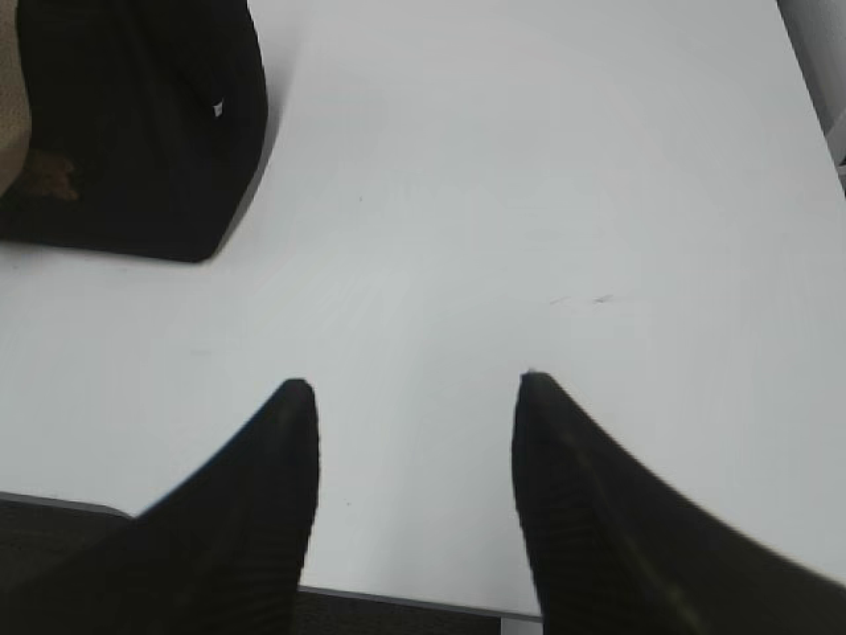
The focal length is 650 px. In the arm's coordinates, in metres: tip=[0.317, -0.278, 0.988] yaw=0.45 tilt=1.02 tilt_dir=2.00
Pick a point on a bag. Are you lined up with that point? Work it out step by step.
Bag: at (134, 119)
Spot straight below the gripper: (402, 613)
Offset right in the picture ≈ -0.141 m
Offset up in the picture ≈ 0.225 m
Picture right, in the arm's axes = (cos(yaw), sin(yaw)) = (cos(0.45), sin(0.45)) = (0.900, 0.435)
Picture up, in the arm's axes = (-sin(yaw), cos(yaw)) = (-0.435, 0.900)
Move = offset right × picture right + offset up × picture up = -0.141 × (0.900, 0.435) + 0.225 × (-0.435, 0.900) = (-0.225, 0.141) m
Goal = tip + move = (0.317, -0.278) + (-0.225, 0.141) = (0.092, -0.137) m
Distance to move = √((-0.225)² + 0.141²) = 0.266 m
Lined up (within 0.02 m)? 0.266 ≥ 0.02, so no
